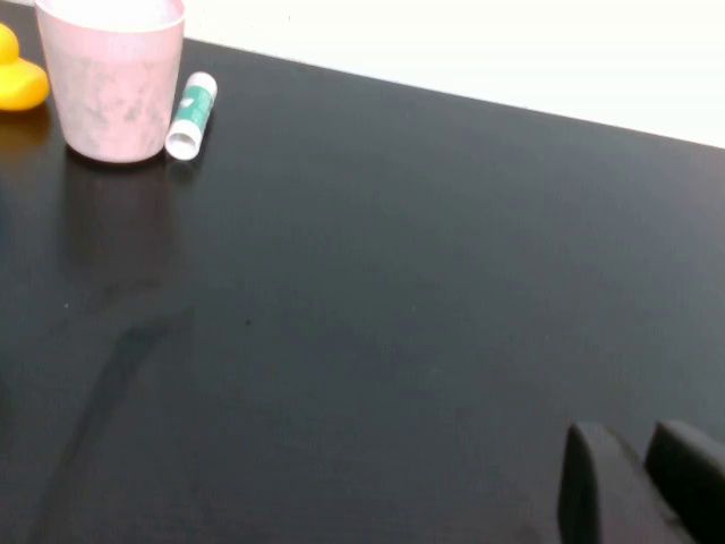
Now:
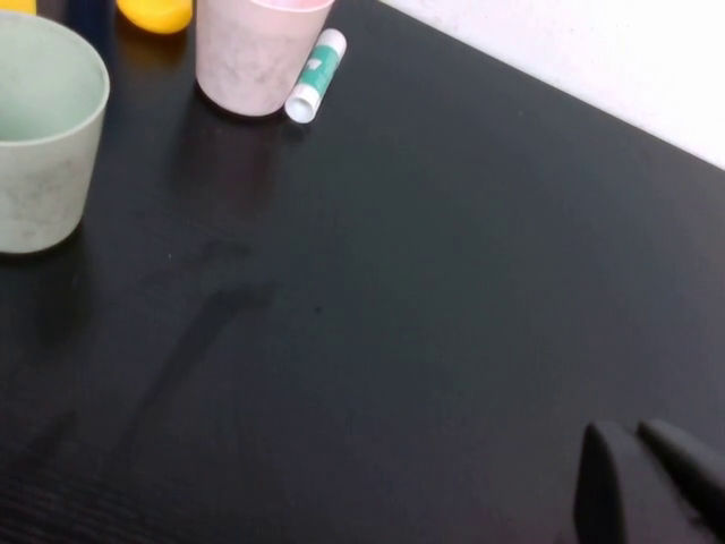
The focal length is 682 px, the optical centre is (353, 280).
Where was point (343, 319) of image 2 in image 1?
[278, 326]
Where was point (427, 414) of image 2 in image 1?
[396, 398]
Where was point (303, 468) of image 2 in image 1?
[269, 486]
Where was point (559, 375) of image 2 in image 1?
[522, 332]
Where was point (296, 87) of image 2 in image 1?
[172, 124]
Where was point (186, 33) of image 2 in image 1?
[47, 103]
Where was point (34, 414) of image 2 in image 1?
out of view
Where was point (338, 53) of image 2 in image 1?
[209, 92]
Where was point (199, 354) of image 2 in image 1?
[120, 395]
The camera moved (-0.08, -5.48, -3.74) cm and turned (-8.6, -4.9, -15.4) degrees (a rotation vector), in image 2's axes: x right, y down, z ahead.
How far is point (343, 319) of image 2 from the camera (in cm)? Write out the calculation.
In image 1: (278, 326)
Lens distortion: small
Corrected for the turn = (278, 326) rotated by (8.6, 4.9, 15.4) degrees = (340, 211)
Shift in y = 211 - 319 = -108 px
Pixels from centre = 211 - 280 = -69 px
Depth = (focal length · move down - pixels from centre · move ahead) / shift = (682 · (-5.48) - (-69) · (-3.74)) / (-108) = (-3737.36 - 258.06) / (-108) = -3995.42 / (-108) = 37.0 cm
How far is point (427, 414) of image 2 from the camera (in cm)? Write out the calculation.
In image 1: (396, 398)
Lens distortion: small
Corrected for the turn = (396, 398) rotated by (8.6, 4.9, 15.4) degrees = (434, 311)
Shift in y = 311 - 414 = -103 px
Pixels from centre = 311 - 280 = 31 px
Depth = (focal length · move down - pixels from centre · move ahead) / shift = (682 · (-5.48) - 31 · (-3.74)) / (-103) = (-3737.36 - (-115.94)) / (-103) = -3621.42 / (-103) = 35.2 cm
